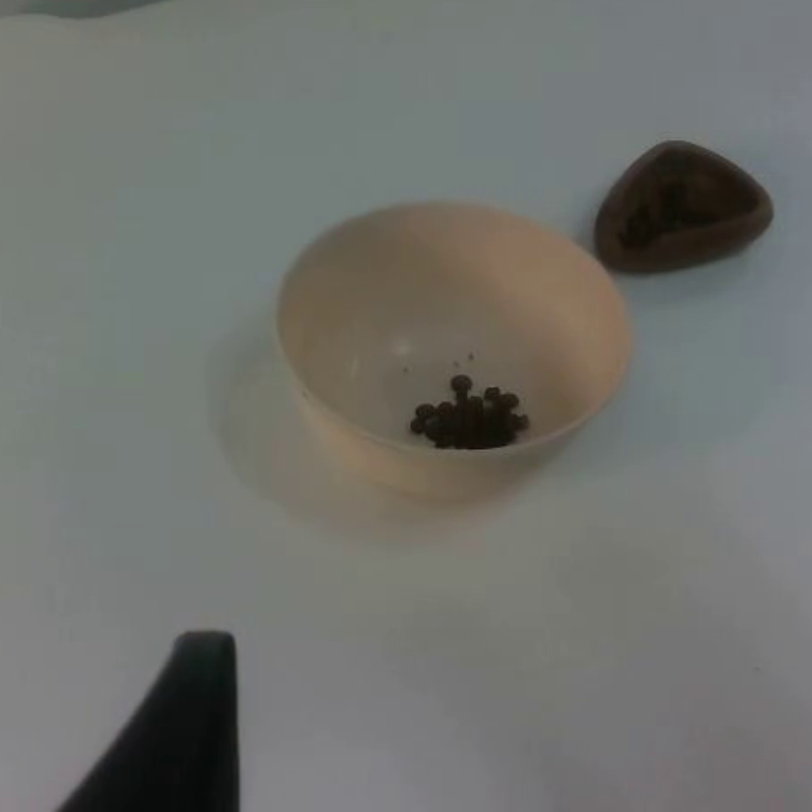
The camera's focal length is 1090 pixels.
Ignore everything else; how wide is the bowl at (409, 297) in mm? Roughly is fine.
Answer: 143
